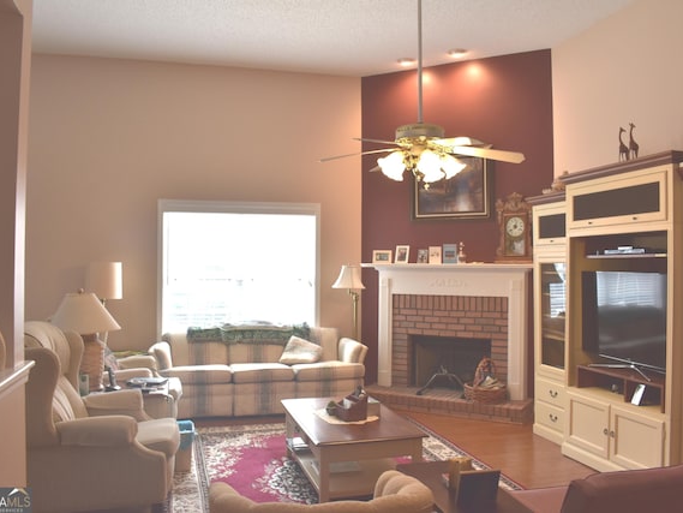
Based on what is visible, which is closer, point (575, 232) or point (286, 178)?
point (575, 232)

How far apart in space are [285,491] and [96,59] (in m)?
4.87

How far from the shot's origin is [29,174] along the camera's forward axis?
624 cm

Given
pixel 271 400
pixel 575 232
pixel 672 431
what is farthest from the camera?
pixel 271 400

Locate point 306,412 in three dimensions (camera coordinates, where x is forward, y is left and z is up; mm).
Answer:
(4351, 249, -1115)

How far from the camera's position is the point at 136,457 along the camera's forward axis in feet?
11.2

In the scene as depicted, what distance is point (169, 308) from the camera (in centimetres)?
657

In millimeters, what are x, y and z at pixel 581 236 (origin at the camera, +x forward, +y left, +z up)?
(4677, -1841, 157)

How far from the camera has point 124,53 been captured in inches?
247

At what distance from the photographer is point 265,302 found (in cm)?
683

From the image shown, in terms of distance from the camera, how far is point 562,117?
233 inches

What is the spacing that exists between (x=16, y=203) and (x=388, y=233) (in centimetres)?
466

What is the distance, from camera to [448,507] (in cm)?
262

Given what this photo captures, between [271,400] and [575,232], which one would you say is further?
[271,400]

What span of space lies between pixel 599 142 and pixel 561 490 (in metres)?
3.50

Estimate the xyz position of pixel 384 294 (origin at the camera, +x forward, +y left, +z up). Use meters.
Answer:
(6.67, -0.47, -0.42)

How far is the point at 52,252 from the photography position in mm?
6280

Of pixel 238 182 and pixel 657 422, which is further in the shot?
pixel 238 182

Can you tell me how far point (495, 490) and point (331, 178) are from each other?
474 cm

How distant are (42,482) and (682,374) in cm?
381

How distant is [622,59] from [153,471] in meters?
4.74

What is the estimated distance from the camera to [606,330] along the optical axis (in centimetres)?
458

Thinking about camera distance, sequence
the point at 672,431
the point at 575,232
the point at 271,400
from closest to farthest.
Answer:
the point at 672,431
the point at 575,232
the point at 271,400
